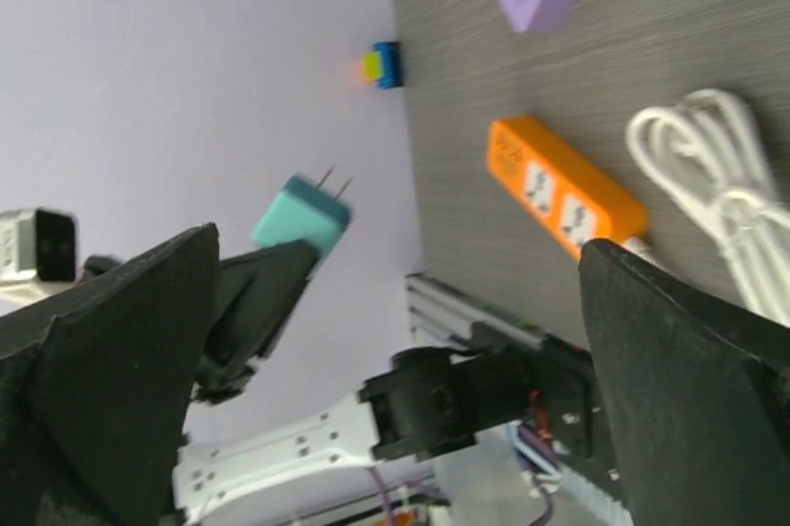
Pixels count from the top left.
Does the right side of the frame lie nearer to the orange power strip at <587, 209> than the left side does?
Yes.

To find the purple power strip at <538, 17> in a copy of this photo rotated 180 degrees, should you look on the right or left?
Left.

